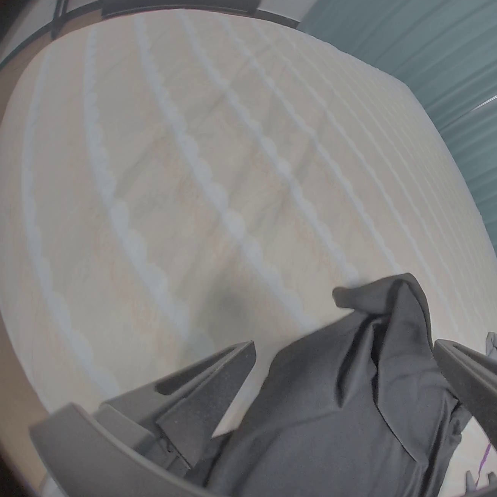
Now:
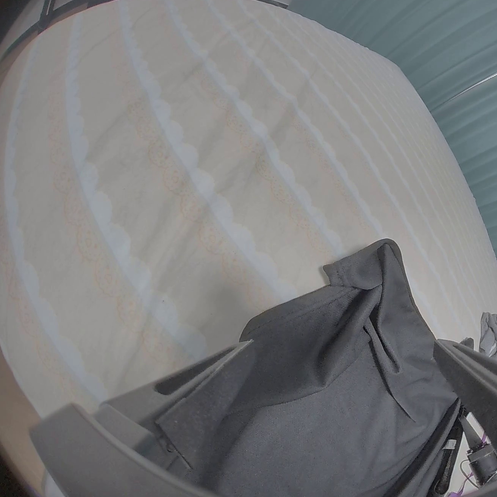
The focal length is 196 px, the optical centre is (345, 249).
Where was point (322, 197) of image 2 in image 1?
[341, 233]
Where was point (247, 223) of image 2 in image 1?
[275, 262]
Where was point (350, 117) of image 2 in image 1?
[365, 148]
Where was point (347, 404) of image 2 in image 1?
[359, 422]
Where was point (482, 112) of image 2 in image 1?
[489, 130]
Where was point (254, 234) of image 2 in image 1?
[282, 272]
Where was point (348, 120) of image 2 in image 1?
[364, 151]
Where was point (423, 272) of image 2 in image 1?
[431, 297]
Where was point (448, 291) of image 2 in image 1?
[454, 313]
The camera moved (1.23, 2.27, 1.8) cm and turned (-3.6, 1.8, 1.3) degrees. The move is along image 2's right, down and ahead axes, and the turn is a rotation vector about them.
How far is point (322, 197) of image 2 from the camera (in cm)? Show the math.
Match in image 1: (341, 233)
Lens distortion: small
Corrected for the turn = (341, 233) rotated by (3.6, -1.8, -1.3) degrees = (334, 221)
Disparity in y = 221 - 197 = 24 px
Pixels from centre = 221 - 249 = -28 px
Depth = (focal length * move down - pixels from centre * move ahead) / disparity = (196 * 2.27 - (-28) * 1.8) / 24 = (444.92 - (-50.4)) / 24 = 495.32 / 24 = 20.6 cm
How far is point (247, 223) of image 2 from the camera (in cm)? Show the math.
Match in image 1: (275, 262)
Lens distortion: too large to triangulate
Depth ~ 14.7 cm
